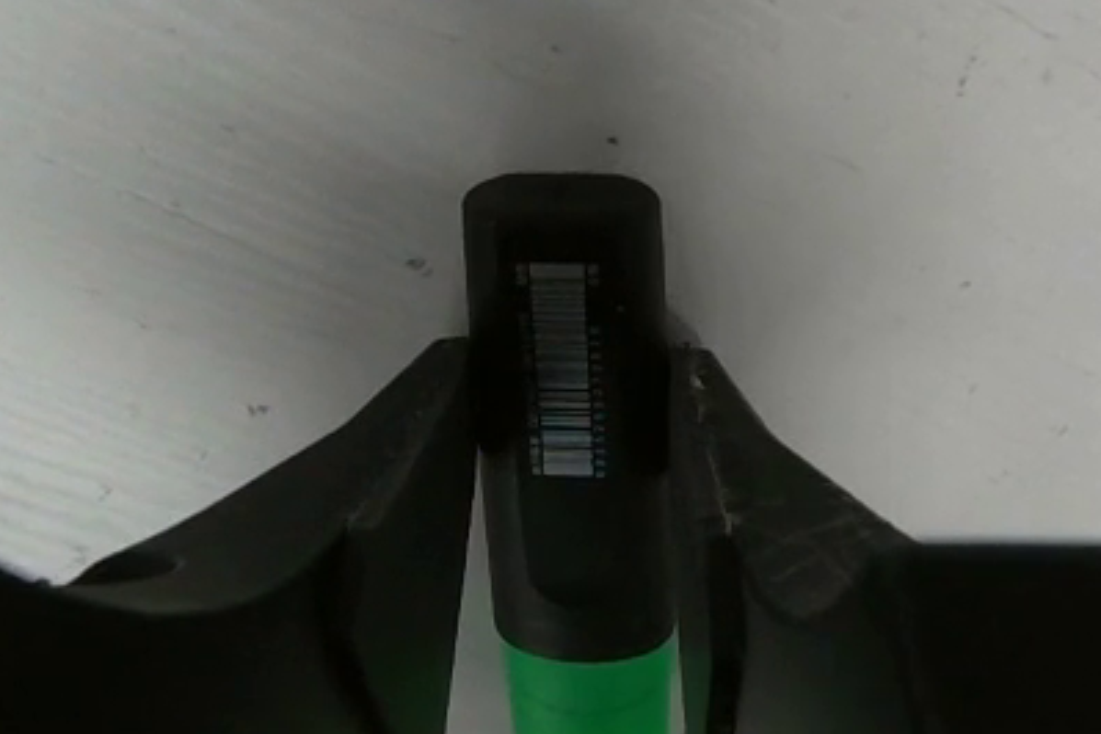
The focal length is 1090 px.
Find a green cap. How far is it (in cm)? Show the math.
Location: (591, 718)
Edge pixels: (511, 713), (669, 713)
Size in the image = 669 - 511 = 158 px
Physical size ≈ 2.3 cm
Distance from the camera = focal length × physical size / size in the image = 1090 × 2.3 / 158 = 15.9 cm
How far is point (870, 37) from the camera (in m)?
0.126
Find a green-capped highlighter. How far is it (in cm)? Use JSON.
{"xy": [567, 304], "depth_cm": 13.2}
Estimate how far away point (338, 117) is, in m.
0.130
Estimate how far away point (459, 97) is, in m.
0.129
